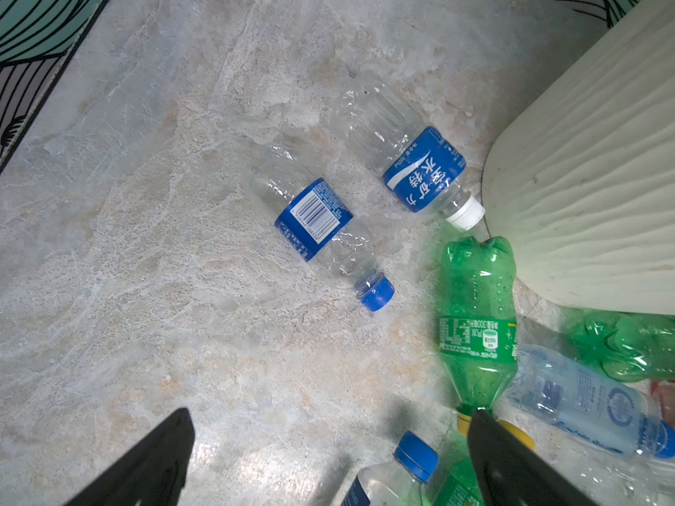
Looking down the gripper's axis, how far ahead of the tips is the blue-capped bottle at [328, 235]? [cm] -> I'd say 14.7 cm.
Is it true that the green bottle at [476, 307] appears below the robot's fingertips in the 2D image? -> No.
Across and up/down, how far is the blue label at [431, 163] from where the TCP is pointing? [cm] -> Go 8.9 cm to the right and 4.5 cm up.
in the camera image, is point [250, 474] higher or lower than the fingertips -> Point [250, 474] is lower in the camera image.
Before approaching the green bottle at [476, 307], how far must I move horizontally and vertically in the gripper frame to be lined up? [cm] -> The sideways and vertical offset from the gripper's axis to the green bottle at [476, 307] is 12.4 cm to the right and 5.3 cm down.
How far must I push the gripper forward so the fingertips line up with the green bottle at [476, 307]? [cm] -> 13.1 cm in the pointing direction.
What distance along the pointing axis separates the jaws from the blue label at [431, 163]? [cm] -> Looks like 18.8 cm.
